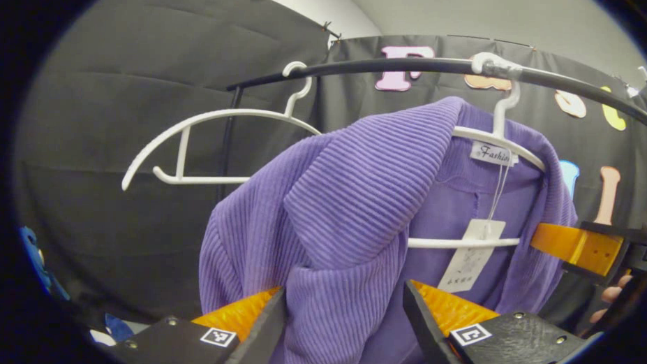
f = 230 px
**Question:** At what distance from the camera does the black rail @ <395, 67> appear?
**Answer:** Approximately 206 millimeters.

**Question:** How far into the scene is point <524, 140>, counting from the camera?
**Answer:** Approximately 146 millimeters.

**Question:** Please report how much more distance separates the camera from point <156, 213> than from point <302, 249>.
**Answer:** Approximately 598 millimeters.

